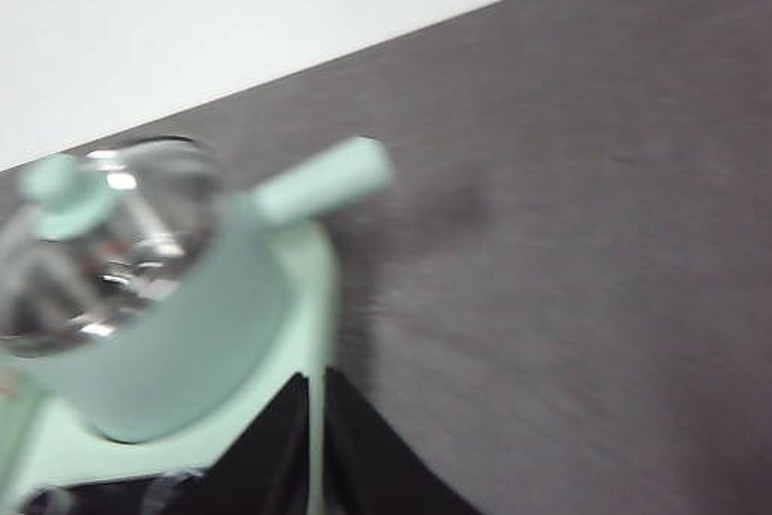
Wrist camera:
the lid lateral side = left
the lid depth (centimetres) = 36
